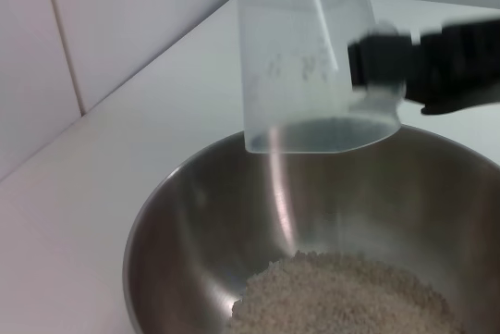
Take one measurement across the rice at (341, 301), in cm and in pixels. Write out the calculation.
Actual span ≈ 12.9 cm
Edges: (238, 301), (445, 301)
Span in the image = 445 - 238 = 207 px
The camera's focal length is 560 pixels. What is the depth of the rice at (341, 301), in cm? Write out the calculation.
Distance = focal length · actual span / span in the image = 560 · 12.9 / 207 = 34.9 cm
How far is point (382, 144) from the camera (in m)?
0.388
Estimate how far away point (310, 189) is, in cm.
39.8
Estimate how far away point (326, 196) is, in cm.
39.9
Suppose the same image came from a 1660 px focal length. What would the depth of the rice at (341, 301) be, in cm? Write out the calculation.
Distance = focal length · actual span / span in the image = 1660 · 12.9 / 207 = 103.4 cm
